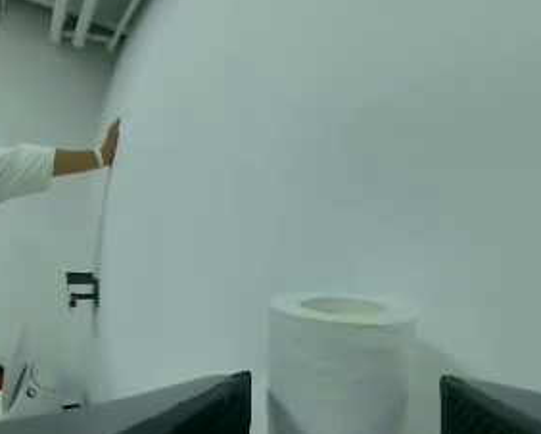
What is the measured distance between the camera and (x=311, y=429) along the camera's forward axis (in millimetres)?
83

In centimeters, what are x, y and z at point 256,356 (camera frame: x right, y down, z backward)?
(-1.5, 11.4, -22.7)

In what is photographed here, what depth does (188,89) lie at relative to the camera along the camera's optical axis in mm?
461

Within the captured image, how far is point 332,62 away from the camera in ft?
0.691

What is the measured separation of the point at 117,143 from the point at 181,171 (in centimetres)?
70.8

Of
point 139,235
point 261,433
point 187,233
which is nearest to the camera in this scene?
point 261,433

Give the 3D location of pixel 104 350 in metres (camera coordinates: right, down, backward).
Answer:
(-0.512, 0.380, -0.798)

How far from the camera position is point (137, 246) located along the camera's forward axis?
551mm

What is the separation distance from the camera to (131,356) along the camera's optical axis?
53.5 cm

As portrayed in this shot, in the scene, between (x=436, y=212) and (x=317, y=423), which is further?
(x=436, y=212)

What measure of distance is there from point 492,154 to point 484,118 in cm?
2.1

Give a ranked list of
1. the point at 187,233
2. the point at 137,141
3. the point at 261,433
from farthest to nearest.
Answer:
the point at 137,141 > the point at 187,233 > the point at 261,433

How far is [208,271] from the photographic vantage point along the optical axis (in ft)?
1.006

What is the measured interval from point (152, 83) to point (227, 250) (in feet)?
2.031

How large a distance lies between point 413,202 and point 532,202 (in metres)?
0.061

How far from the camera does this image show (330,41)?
217 mm

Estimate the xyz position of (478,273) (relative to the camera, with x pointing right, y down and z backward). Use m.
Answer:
(0.095, 0.026, -0.109)

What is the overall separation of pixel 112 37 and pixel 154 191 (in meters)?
1.996

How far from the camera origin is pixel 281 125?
0.246 meters

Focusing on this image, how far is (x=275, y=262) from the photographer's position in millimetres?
224

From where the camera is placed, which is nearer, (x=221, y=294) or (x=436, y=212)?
(x=436, y=212)
